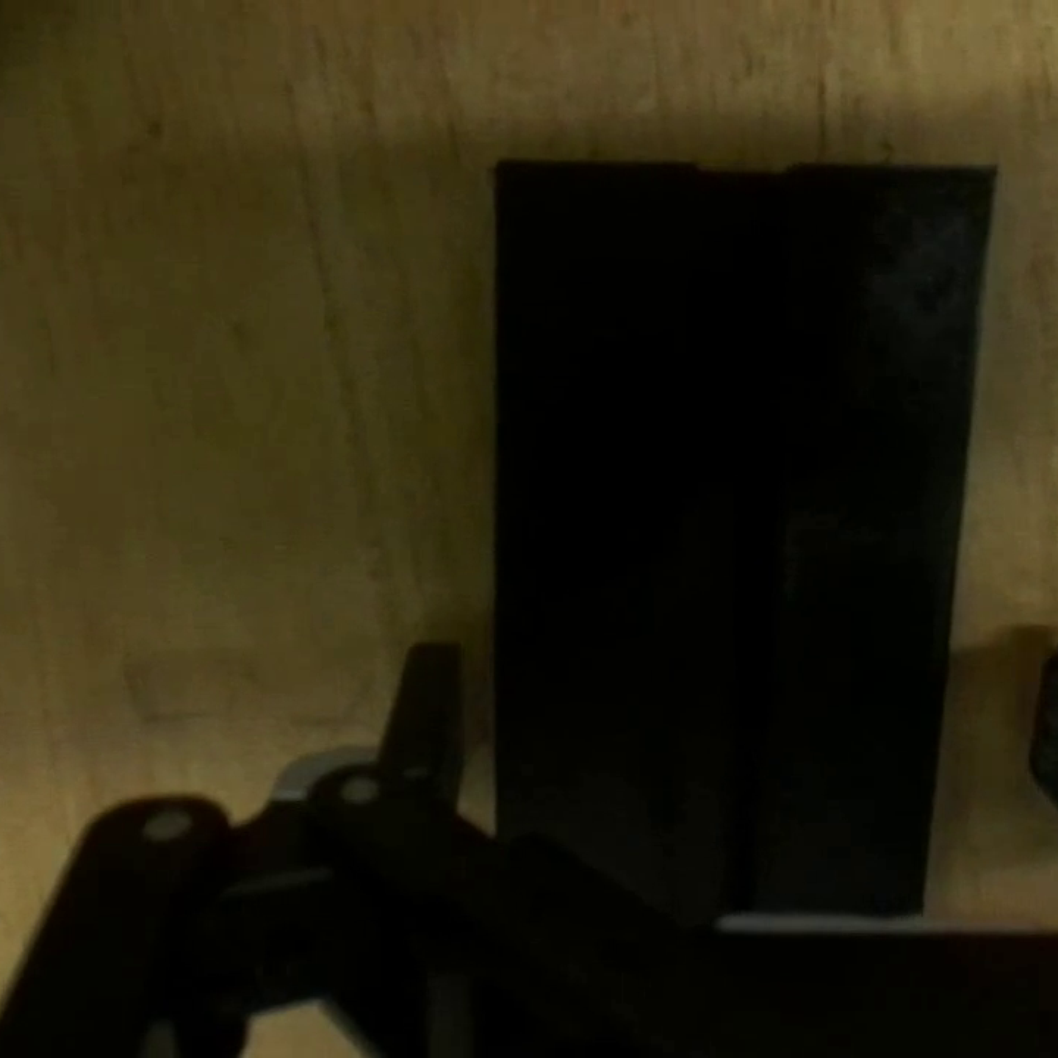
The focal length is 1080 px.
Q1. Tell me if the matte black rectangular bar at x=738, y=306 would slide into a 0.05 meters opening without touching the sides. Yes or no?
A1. no

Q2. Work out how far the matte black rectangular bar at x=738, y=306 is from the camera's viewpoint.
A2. Maybe 143 millimeters.

